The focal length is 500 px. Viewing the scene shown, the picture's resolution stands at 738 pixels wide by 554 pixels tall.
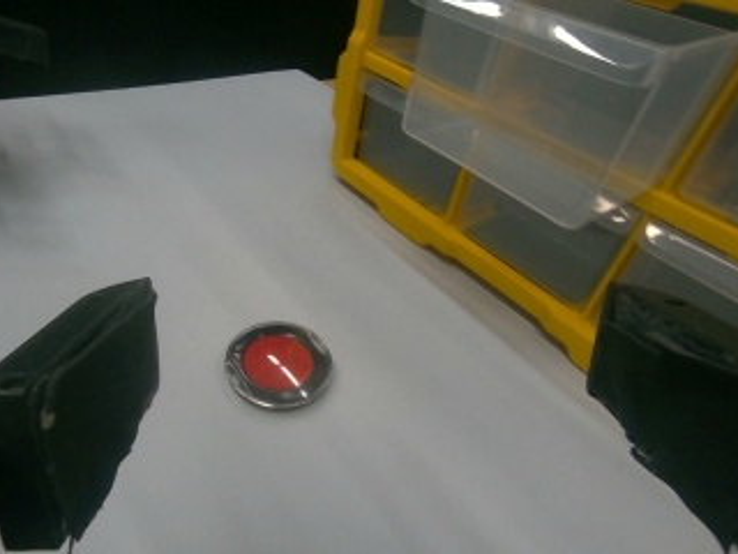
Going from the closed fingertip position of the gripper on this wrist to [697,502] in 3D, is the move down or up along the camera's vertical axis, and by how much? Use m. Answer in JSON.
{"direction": "down", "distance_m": 0.024}

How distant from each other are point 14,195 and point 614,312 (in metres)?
0.431

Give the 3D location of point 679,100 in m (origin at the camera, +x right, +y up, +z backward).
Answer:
(0.126, 0.072, -0.216)

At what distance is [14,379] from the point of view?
0.059 meters

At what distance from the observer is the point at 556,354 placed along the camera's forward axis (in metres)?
0.346

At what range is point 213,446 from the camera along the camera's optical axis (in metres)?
0.243

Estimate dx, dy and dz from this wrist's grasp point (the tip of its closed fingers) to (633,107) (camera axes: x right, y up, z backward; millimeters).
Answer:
(101, 71, -86)

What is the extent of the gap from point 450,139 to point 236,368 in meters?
0.170

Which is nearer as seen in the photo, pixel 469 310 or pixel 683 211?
pixel 683 211

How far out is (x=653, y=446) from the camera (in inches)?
3.09

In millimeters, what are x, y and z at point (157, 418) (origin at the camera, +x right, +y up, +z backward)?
(-109, -73, -248)

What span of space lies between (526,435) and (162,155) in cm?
38.4

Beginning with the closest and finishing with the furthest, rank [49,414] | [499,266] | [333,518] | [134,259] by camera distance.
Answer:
[49,414] < [333,518] < [134,259] < [499,266]

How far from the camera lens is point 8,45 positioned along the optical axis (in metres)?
0.339

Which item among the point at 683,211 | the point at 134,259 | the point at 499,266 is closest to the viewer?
the point at 683,211

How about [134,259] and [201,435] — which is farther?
[134,259]

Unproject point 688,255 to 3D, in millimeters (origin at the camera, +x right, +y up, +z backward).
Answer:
(163, 11, -272)

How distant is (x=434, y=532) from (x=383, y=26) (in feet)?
1.143

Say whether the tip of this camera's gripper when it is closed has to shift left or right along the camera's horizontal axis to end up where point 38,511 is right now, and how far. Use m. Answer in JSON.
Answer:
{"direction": "left", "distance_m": 0.041}

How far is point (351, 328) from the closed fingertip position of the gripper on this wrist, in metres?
0.217

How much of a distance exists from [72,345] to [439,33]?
0.232 meters

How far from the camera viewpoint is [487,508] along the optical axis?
249mm

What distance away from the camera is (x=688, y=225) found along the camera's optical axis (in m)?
0.273

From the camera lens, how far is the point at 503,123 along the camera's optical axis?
241 mm

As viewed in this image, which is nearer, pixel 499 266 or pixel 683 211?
pixel 683 211

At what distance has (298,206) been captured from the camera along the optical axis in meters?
0.429

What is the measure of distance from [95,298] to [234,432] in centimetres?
18.9
